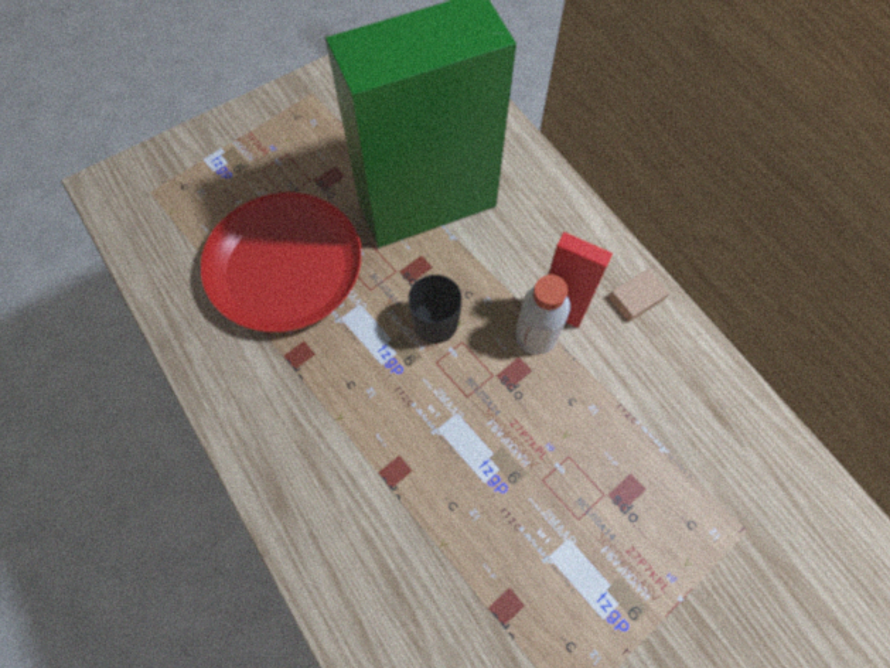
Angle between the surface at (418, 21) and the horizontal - 0 degrees
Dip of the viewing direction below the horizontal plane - 66 degrees
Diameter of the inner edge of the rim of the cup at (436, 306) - 2.0 inches
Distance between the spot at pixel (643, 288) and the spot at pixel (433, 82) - 12.2 inches
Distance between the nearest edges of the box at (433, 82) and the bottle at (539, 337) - 5.5 inches
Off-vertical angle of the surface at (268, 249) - 90 degrees
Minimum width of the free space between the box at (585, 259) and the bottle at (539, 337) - 0.2 inches
